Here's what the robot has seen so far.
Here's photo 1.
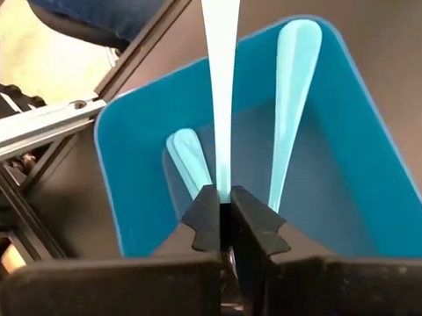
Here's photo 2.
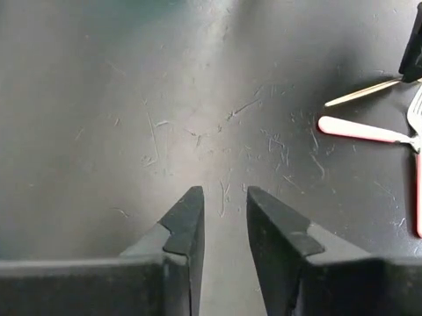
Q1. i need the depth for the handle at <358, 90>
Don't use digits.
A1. three hundred fifty-six millimetres

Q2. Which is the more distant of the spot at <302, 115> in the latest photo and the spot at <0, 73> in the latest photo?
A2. the spot at <302, 115> in the latest photo

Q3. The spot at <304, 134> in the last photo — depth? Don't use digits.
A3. three hundred seventeen millimetres

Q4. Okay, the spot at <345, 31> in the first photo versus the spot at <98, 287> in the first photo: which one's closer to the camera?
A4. the spot at <98, 287> in the first photo

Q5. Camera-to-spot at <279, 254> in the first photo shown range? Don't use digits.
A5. sixty-one millimetres

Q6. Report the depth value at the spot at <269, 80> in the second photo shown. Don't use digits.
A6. three hundred twenty millimetres

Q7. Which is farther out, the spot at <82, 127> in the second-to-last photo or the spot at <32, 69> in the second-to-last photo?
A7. the spot at <32, 69> in the second-to-last photo

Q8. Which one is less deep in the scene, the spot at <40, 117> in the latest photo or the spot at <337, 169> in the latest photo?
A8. the spot at <40, 117> in the latest photo

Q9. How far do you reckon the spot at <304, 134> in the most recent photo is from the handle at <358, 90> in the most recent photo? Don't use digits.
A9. one hundred four millimetres

